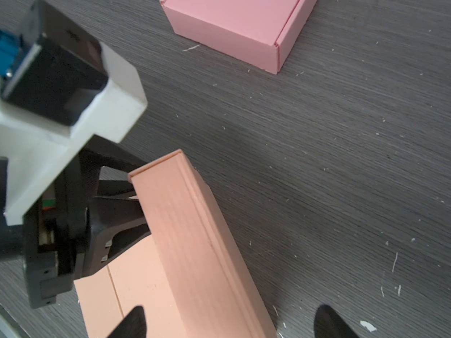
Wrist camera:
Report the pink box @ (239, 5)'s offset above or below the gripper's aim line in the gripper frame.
125 millimetres up.

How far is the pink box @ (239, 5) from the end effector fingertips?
Approximately 273 millimetres.

